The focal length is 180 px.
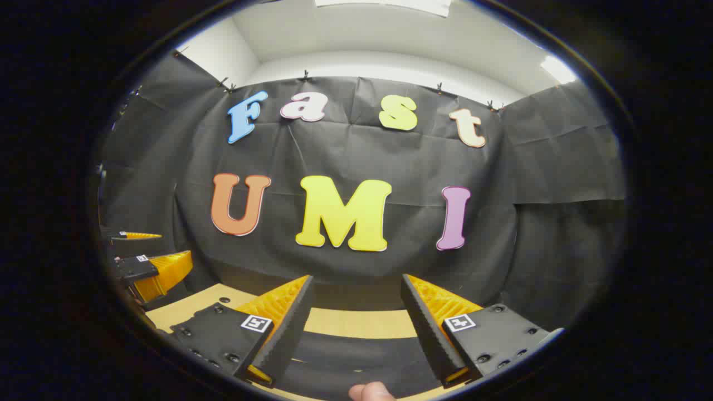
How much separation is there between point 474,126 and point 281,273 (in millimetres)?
1290

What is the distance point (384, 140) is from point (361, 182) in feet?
0.795

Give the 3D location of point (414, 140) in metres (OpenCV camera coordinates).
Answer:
(0.262, -0.335, 0.735)

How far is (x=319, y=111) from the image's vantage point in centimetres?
70.4

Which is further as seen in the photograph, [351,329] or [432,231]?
[432,231]

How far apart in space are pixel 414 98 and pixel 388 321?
1224 mm

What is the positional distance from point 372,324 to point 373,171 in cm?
68.5

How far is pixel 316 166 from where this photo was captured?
672mm

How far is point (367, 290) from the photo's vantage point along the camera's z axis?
63.8cm

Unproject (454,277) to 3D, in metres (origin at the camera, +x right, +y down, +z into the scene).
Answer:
(0.442, 0.376, 0.665)

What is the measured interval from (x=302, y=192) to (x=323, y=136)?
0.928 feet

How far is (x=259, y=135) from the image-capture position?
663mm

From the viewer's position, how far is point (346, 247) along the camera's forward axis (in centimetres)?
64.1

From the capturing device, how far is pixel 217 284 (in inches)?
23.23

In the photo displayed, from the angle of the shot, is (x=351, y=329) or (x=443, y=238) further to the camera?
(x=443, y=238)

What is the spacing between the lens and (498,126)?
0.775 metres

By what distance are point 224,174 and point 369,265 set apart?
752 millimetres

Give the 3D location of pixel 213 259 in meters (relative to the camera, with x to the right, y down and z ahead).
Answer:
(-0.635, 0.273, 0.563)

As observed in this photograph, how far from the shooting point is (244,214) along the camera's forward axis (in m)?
0.624

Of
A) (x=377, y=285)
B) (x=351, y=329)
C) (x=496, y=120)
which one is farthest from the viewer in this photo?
(x=496, y=120)

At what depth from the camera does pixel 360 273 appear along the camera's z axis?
630mm

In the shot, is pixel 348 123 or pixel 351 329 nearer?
pixel 351 329

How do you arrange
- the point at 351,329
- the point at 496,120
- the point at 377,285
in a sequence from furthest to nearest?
the point at 496,120 > the point at 377,285 > the point at 351,329
